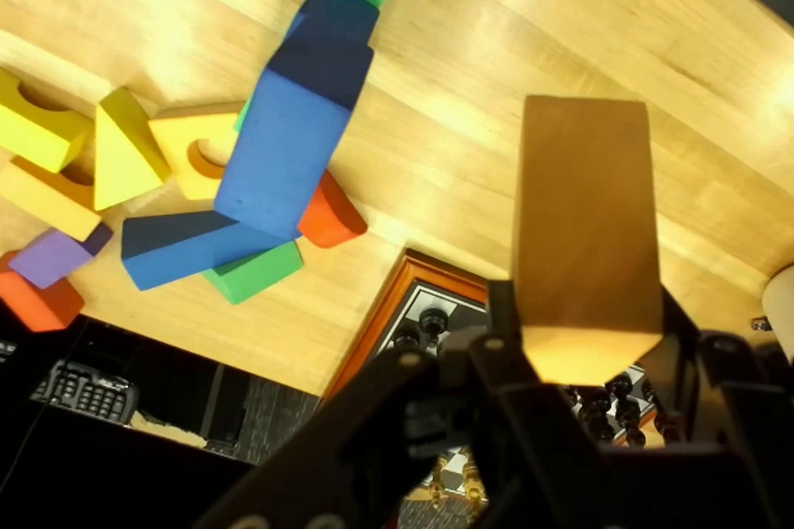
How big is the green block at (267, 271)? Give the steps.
Actual size ≈ 7.9 cm
Edges: (217, 288), (301, 260)
Size in pixels = √((301 - 217)² + (288 - 260)²) = 89 px
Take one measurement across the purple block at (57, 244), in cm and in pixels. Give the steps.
Actual size ≈ 4.1 cm
Edges: (48, 230), (74, 269)
Size in pixels = √((74 - 48)² + (269 - 230)²) = 47 px
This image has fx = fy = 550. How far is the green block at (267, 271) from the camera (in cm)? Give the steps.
Depth = focal length · actual size / size in pixels = 550 · 7.9 / 89 = 48.8 cm
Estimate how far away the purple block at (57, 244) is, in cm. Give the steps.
Depth = focal length · actual size / size in pixels = 550 · 4.1 / 47 = 48.0 cm
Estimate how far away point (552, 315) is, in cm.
14.8
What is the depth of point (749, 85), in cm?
44.8
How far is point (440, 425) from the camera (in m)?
0.12
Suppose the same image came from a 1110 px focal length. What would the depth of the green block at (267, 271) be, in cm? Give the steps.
Depth = focal length · actual size / size in pixels = 1110 · 7.9 / 89 = 98.5 cm
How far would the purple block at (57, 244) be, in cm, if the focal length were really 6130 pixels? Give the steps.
Depth = focal length · actual size / size in pixels = 6130 · 4.1 / 47 = 534.7 cm
